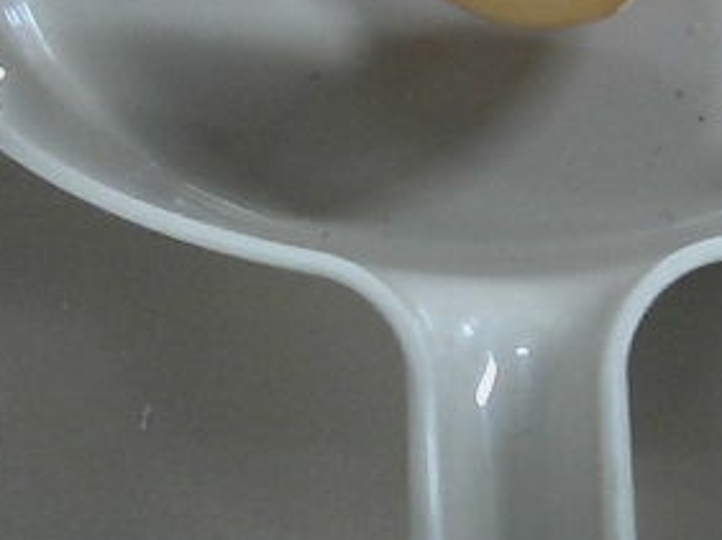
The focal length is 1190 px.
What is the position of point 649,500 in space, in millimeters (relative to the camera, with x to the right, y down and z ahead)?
(53, 42, 215)

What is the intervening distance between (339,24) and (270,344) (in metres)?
0.06

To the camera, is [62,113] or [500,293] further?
[62,113]

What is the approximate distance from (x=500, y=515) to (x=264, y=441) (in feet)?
0.27

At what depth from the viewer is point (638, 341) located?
0.22 metres

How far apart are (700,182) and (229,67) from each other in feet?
0.29

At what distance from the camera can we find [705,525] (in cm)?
21.3

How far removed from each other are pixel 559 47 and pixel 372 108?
36 millimetres

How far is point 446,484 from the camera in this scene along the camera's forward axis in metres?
0.15

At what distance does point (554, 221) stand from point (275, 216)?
52mm

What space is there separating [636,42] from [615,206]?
30mm

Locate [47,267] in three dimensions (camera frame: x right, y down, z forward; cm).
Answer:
(-6.1, 0.0, 23.6)

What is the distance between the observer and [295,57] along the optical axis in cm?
22.7

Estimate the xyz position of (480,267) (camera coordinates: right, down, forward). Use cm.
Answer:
(1.6, 0.0, 16.2)

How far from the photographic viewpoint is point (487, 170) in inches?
8.70

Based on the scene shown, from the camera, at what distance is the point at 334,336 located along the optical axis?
22.6 cm

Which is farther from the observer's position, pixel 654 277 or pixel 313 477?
pixel 313 477

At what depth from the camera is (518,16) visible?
20.2 cm

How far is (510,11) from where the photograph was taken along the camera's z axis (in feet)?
0.66

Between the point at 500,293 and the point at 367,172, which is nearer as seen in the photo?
the point at 500,293

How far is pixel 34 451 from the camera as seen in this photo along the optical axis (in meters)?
0.23
